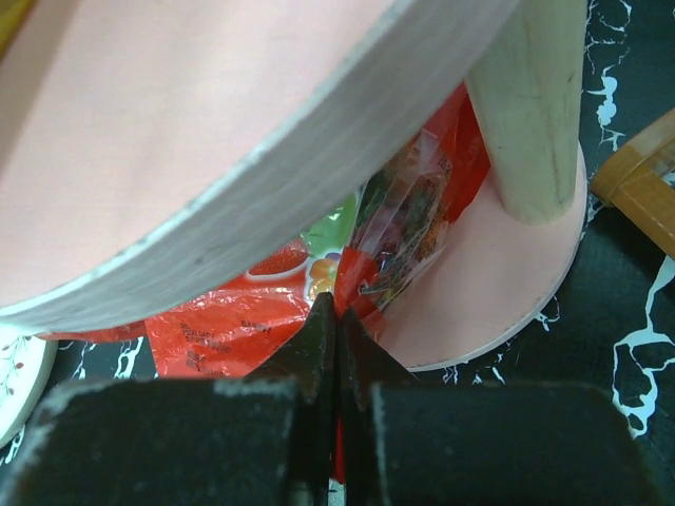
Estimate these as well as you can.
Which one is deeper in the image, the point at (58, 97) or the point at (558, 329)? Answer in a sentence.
The point at (558, 329) sits farther back.
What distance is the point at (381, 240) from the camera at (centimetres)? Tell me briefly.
About 14.1 cm from the camera.
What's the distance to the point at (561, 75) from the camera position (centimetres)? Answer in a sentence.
The point at (561, 75) sits about 10.1 cm away.
